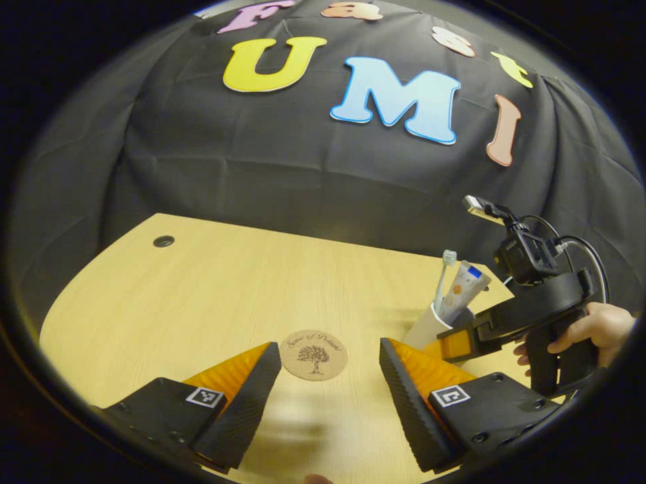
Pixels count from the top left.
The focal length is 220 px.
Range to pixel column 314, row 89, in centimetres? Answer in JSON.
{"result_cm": 55.1}

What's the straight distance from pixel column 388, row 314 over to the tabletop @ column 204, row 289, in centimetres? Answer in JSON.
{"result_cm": 35.9}

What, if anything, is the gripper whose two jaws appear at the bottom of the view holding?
That gripper is not holding anything.

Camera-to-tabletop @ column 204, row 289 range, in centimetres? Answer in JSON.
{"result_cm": 34.6}

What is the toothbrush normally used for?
Cleaning teeth

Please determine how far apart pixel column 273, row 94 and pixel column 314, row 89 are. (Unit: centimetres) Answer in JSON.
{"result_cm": 14.6}

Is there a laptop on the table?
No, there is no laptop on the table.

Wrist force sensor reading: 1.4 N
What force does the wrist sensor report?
The wrist sensor reports a force of 1.4 N.

